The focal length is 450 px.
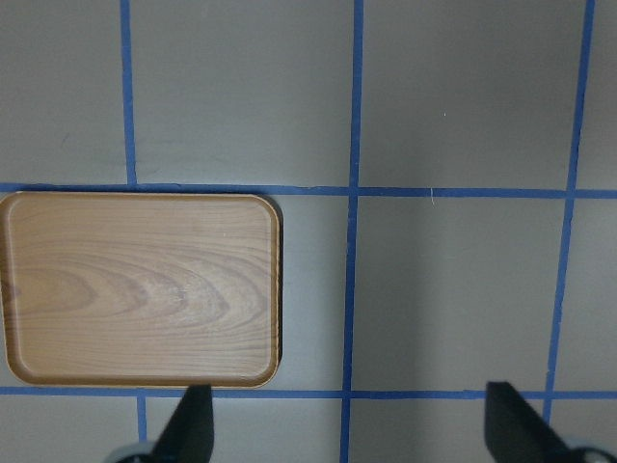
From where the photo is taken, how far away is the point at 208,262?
50.2 cm

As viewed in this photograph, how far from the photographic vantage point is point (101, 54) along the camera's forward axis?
1.540 ft

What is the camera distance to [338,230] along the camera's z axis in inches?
19.72

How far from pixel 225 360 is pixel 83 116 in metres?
0.313

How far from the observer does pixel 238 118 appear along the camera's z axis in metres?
0.481

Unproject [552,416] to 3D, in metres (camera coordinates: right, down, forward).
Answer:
(0.291, 0.225, 0.538)

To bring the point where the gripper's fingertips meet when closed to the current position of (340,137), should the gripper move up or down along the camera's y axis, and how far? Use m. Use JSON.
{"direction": "up", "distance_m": 0.160}

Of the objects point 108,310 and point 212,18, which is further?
point 108,310

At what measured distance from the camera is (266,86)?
47.7cm

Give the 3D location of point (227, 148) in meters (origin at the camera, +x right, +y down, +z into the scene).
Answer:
(-0.093, -0.090, 0.486)

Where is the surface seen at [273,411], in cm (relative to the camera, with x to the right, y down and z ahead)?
(-4.7, 21.6, 53.2)

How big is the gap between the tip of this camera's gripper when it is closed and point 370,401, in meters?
0.403

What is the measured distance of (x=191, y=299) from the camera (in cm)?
50.8

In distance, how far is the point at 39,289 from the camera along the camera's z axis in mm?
504

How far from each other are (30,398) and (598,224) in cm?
69.0

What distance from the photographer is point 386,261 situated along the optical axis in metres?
0.507

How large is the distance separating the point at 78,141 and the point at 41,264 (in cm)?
14.5

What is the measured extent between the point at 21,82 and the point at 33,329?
0.899 feet

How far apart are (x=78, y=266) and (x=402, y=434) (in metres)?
0.427

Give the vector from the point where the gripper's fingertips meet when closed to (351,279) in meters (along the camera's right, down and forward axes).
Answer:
(0.032, -0.003, 0.349)

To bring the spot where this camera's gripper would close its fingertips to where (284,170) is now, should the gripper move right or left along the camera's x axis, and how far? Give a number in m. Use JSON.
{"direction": "left", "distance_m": 0.042}

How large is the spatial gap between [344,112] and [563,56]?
0.242 meters

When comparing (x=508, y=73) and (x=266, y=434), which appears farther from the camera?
(x=266, y=434)

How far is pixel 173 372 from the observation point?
521 mm
